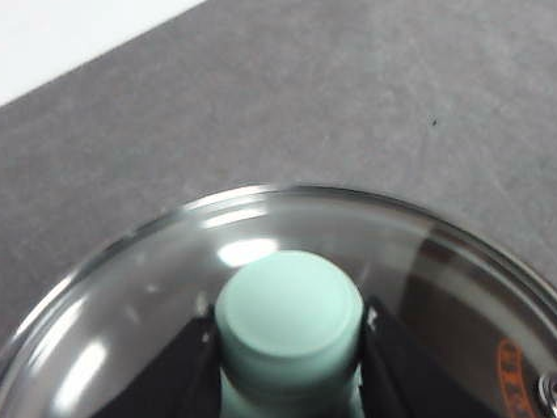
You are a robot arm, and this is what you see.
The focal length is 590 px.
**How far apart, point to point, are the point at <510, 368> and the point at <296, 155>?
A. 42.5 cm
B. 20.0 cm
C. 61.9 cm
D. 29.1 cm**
D

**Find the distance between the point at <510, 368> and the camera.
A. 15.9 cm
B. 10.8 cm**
A

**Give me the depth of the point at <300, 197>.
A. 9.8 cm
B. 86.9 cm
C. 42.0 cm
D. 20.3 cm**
D

